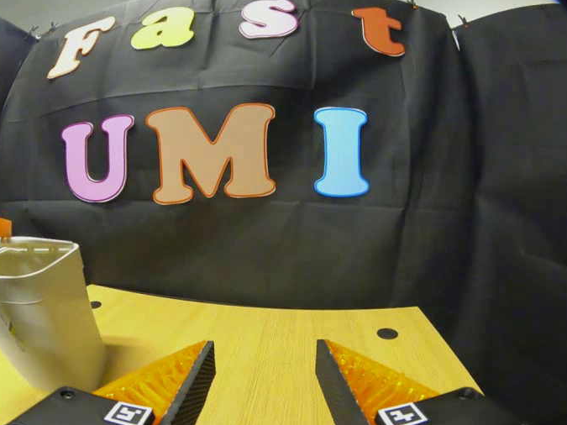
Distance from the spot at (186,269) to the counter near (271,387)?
Approximately 49.3 cm
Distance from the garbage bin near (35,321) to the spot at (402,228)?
Approximately 88.3 cm
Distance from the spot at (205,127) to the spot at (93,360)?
Approximately 70.4 cm
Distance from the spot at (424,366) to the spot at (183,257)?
Approximately 72.8 cm
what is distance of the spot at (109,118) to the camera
Approximately 70.4 cm
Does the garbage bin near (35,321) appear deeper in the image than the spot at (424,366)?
No
